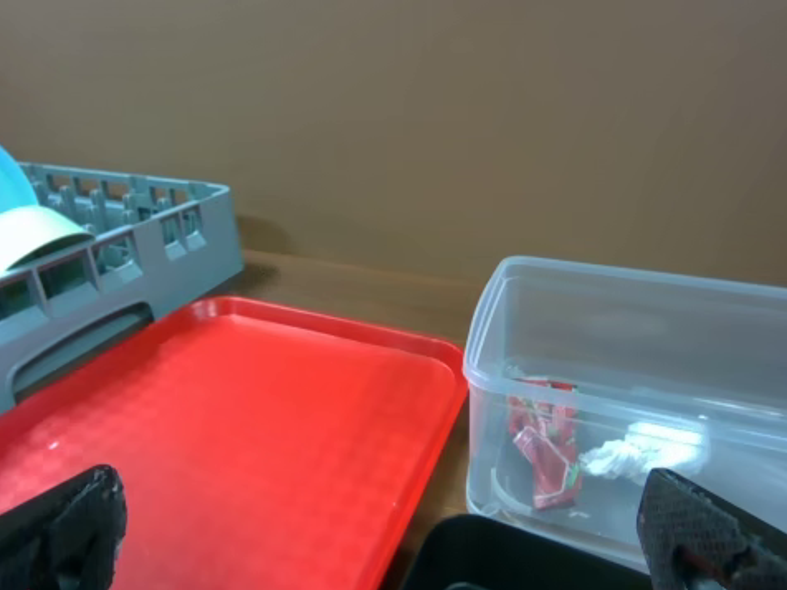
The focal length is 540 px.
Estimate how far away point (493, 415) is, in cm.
28.4
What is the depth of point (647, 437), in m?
0.256
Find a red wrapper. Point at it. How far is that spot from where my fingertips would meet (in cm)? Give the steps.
Where the fingertips would meet: at (380, 492), depth ≈ 9.5 cm
Red wrapper: at (539, 420), depth ≈ 27.4 cm
Forward = object depth − fingertip depth = 27.4 − 9.5 = 17.9 cm
Right of the fingertips ≈ 8.1 cm
Down from the fingertips ≈ 2.9 cm
Straight-line distance = √(forward² + right² + down²) = √(17.9² + 8.1² + 2.9²) = 19.9 cm
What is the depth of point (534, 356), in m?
0.448
